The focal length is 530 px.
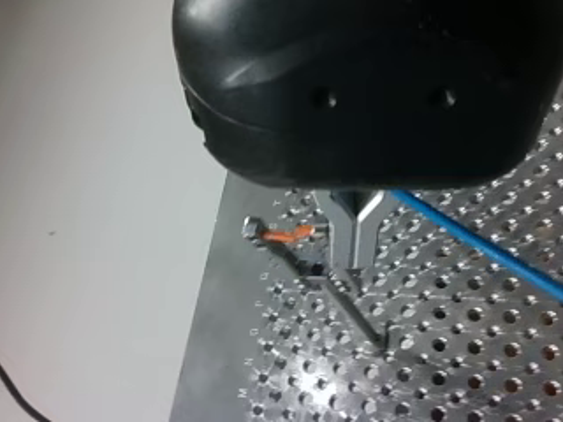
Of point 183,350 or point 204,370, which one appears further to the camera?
point 183,350

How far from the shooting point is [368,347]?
32.5 cm

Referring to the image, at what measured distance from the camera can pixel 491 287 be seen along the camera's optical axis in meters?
0.316

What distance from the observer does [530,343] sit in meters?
0.293

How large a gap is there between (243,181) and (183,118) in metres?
0.121

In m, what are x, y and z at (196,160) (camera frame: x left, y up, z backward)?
(0.074, 0.044, -0.474)

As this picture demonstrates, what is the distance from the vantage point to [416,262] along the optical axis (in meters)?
0.342

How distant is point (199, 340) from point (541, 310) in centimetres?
22.0

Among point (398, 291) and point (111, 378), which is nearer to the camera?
point (398, 291)

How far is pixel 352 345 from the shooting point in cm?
33.0

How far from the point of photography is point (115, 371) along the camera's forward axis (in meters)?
0.413

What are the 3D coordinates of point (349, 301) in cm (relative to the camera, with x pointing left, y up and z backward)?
(-3.3, -4.5, -26.1)

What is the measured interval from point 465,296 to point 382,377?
7.0 cm

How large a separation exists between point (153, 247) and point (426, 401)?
255 millimetres

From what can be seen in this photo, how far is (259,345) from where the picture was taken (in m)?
0.352

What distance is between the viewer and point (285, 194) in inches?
15.90

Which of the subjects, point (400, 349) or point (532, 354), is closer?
point (532, 354)
